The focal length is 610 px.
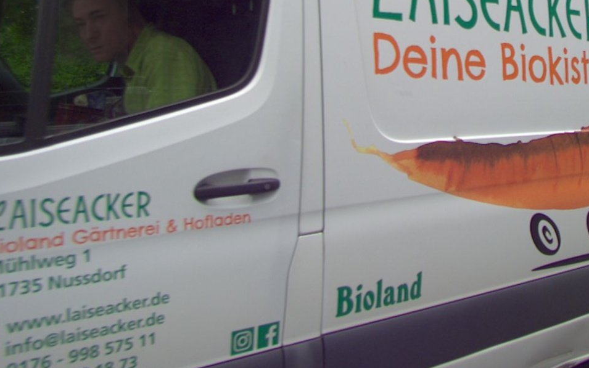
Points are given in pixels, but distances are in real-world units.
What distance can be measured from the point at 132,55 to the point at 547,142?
63.1 inches

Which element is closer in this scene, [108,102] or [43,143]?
[43,143]

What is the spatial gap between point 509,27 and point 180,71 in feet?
4.06

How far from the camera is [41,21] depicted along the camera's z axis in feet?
5.41

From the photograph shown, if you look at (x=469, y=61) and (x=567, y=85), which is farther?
(x=567, y=85)

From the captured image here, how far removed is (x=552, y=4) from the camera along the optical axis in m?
2.38

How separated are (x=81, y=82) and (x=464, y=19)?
1295 millimetres

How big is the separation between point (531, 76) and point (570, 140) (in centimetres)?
35

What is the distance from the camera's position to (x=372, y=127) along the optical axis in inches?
77.5

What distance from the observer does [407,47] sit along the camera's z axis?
191 centimetres

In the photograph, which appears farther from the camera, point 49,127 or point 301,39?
point 301,39

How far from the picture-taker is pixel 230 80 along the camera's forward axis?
65.2 inches

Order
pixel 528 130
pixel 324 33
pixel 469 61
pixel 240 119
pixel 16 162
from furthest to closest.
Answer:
pixel 528 130, pixel 469 61, pixel 324 33, pixel 240 119, pixel 16 162

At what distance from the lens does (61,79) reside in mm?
1501

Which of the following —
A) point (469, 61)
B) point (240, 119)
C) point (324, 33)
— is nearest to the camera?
point (240, 119)

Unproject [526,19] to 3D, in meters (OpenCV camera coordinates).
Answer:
(0.93, -0.63, 2.31)

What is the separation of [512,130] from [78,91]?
1.40 metres

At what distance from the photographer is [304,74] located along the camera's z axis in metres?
1.73

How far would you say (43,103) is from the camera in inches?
62.0

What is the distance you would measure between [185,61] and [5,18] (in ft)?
1.39

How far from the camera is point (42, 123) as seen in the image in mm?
1617

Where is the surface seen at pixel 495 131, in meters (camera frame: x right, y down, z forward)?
(0.72, -0.18, 2.11)

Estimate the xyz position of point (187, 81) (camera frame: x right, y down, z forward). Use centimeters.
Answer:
(-32, -31, 192)
